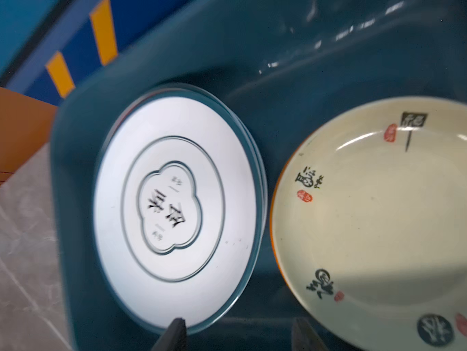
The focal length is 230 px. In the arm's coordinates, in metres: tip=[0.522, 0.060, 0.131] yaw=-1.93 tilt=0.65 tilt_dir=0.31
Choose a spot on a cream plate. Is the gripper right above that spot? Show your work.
Cream plate: pixel (415, 231)
Going straight down, the gripper lands at: (285, 273)
Gap right in the image ~ 0.083 m
Gap up in the image ~ 0.031 m
Image right, in the arm's axes = (cos(yaw), sin(yaw)) = (cos(-1.93), sin(-1.93)) = (-0.352, -0.936)
Image up, in the arm's axes = (-sin(yaw), cos(yaw)) = (0.936, -0.352)
Move = gap right * image right + gap up * image up = 0.083 * (-0.352, -0.936) + 0.031 * (0.936, -0.352) = (0.000, -0.089) m
New position = tip + move = (0.522, 0.060) + (0.000, -0.089) = (0.522, -0.029) m
Distance to move = sqrt(0.000**2 + (-0.089)**2) = 0.089 m
Lined up (within 0.02 m)? 0.089 >= 0.02, so no
